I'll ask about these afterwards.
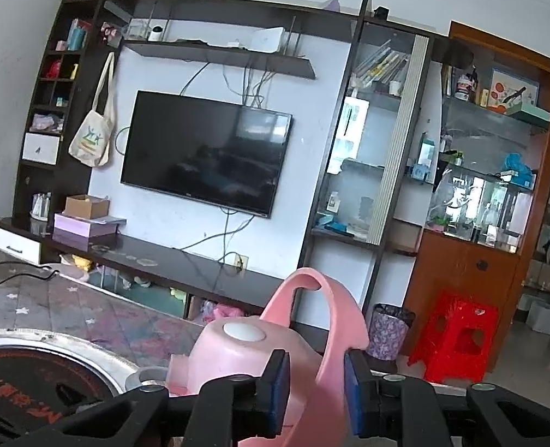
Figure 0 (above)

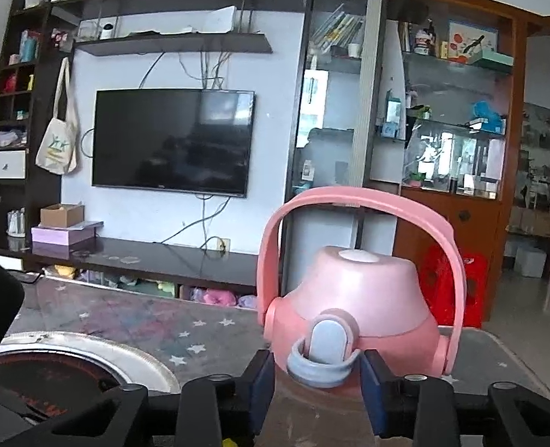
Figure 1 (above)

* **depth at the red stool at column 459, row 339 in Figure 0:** 2.0 meters
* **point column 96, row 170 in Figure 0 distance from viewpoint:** 2.6 meters
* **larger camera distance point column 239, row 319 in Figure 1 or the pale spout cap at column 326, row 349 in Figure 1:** point column 239, row 319 in Figure 1
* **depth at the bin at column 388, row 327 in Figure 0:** 2.1 meters
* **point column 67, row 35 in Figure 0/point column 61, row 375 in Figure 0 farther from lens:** point column 67, row 35 in Figure 0
